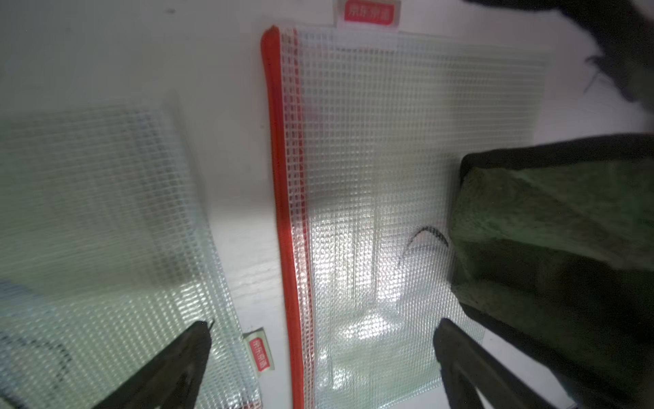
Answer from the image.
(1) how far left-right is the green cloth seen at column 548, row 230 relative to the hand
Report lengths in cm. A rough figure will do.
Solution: 9 centimetres to the right.
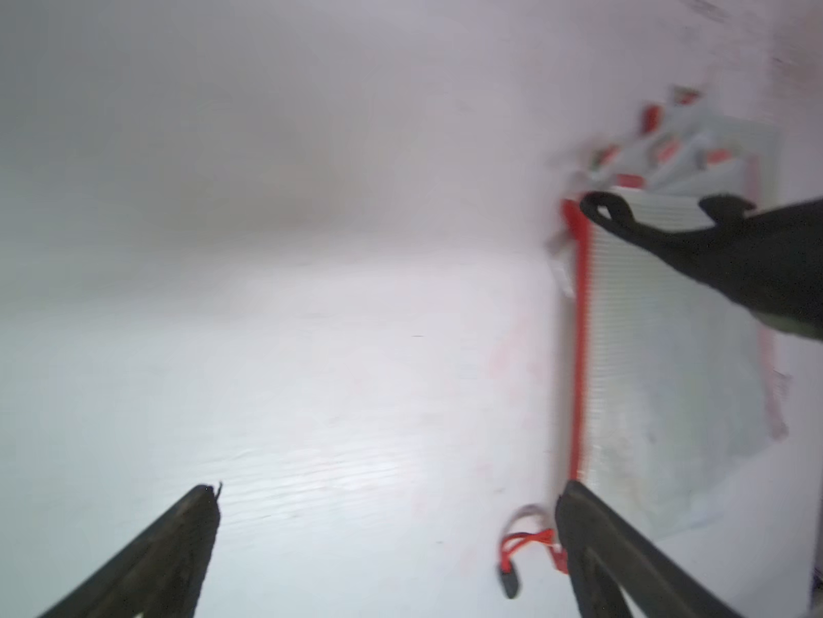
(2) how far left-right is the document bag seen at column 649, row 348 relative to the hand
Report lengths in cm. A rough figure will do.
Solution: 20 centimetres to the right.
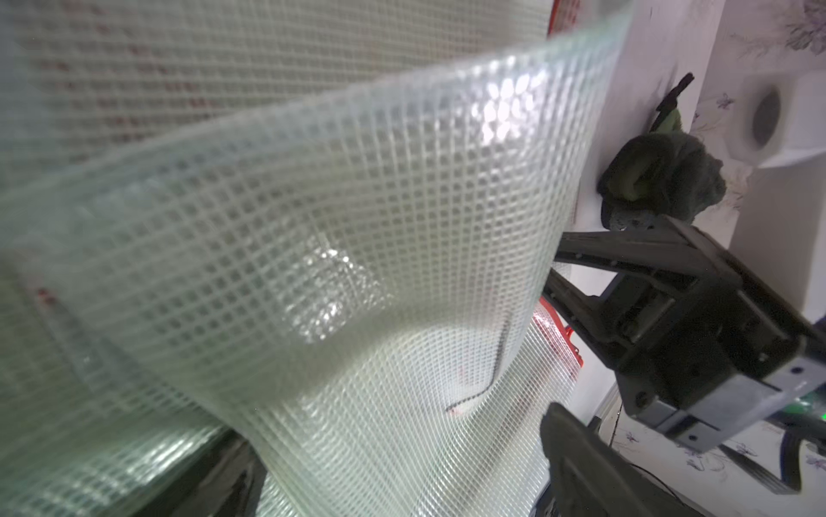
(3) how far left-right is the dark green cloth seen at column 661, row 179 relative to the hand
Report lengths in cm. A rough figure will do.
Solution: 20 centimetres to the right.
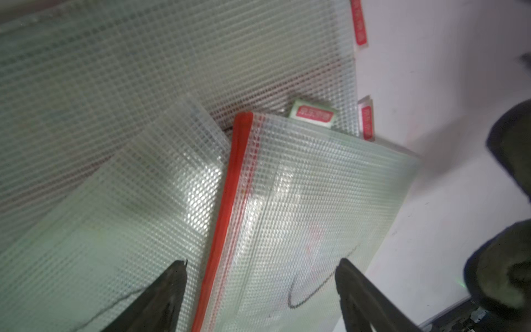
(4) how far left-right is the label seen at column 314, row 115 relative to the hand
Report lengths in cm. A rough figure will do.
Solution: 3 centimetres to the right.
